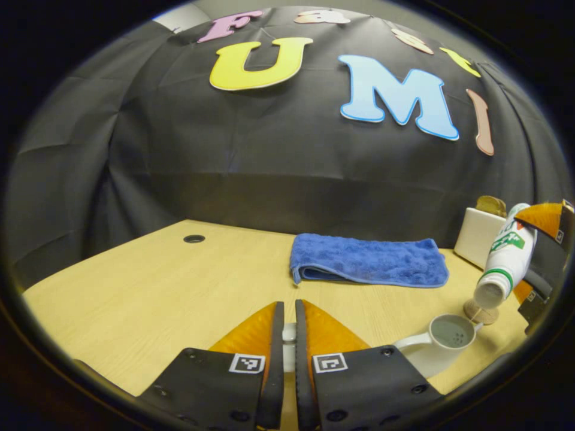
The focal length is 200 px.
distance from camera to the spot at 286,253 (centimetres)	46.0
lens-to-spot at 134,186 distance (centimetres)	62.2
further back: the spot at 353,359 or the spot at 227,252	spot at 227,252
deeper object, the spot at 242,274 vs the spot at 283,86	spot at 283,86
camera-to-spot at 283,260 distance (centimetres)	42.0
